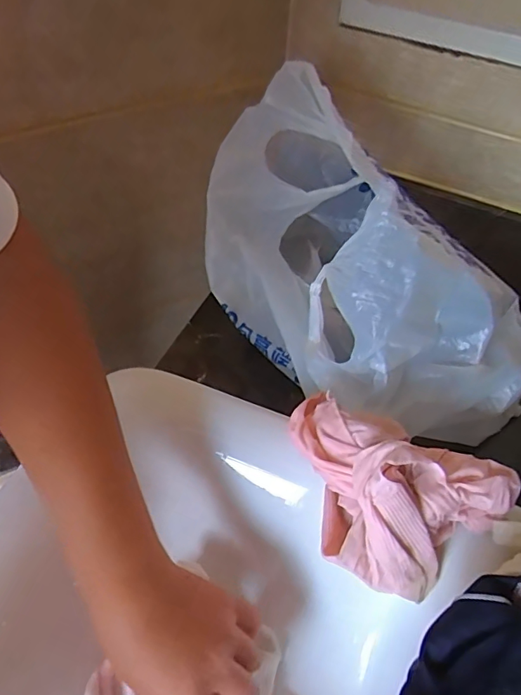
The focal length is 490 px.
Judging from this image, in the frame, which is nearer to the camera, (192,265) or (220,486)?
(220,486)

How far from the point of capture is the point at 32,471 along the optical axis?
28.2 centimetres

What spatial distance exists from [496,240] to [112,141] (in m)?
0.48

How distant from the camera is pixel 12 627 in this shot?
1.187ft

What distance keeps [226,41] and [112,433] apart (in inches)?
27.75

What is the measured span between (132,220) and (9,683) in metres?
0.53

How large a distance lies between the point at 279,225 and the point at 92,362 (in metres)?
0.28

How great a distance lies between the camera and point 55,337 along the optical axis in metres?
0.28

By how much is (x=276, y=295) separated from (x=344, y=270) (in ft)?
0.41

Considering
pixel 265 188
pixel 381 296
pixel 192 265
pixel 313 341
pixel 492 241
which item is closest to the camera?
pixel 381 296

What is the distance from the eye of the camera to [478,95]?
0.54 m

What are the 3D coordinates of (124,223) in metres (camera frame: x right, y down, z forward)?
(-0.187, -0.169, 0.677)

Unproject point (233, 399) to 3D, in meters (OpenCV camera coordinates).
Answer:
(-0.022, 0.042, 0.390)

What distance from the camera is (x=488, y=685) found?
0.21 metres

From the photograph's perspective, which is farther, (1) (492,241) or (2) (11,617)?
(1) (492,241)

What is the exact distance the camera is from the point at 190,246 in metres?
0.67

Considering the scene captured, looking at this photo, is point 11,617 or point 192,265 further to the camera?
point 192,265

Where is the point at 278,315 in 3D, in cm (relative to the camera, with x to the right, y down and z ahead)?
(1.7, -3.1, 47.5)

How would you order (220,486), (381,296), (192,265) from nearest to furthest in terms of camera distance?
(381,296) < (220,486) < (192,265)

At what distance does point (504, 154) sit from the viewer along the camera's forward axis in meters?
0.58

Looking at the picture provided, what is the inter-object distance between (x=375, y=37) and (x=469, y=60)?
0.332 feet

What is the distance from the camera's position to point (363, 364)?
14.16 inches

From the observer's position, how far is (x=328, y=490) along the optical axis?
0.32m
